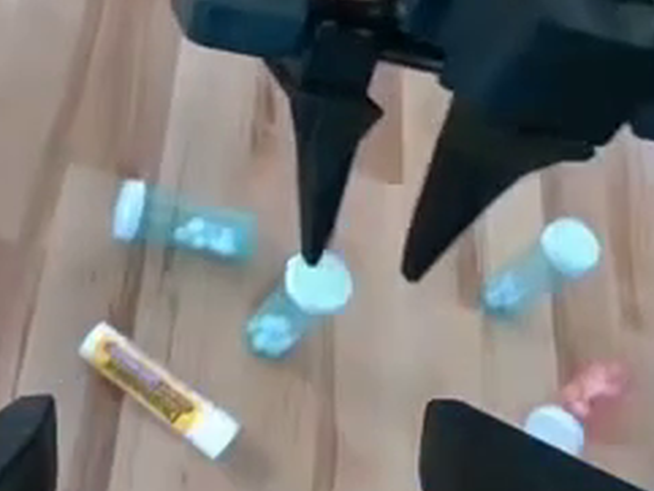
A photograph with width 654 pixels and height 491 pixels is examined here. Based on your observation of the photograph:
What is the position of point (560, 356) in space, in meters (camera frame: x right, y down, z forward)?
(0.118, 0.058, 0.479)

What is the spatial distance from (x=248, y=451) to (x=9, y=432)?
297 mm

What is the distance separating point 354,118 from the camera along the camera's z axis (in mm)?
300

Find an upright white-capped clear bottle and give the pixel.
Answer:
(313, 288)

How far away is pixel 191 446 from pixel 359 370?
0.308ft

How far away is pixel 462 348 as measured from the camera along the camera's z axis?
45.4 centimetres

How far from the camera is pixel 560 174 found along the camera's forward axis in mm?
547

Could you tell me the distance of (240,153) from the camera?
1.484 ft

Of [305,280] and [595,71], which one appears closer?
[595,71]

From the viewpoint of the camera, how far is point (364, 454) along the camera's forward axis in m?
0.401

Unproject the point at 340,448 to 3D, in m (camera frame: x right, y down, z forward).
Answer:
(0.005, 0.091, 0.397)

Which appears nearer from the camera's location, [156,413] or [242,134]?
[156,413]

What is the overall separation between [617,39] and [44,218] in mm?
246

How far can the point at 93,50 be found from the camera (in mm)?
442

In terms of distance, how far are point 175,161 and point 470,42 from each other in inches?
7.96

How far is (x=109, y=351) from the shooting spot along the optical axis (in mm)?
354

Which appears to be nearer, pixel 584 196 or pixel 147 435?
pixel 147 435

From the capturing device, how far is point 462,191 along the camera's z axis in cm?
31.7
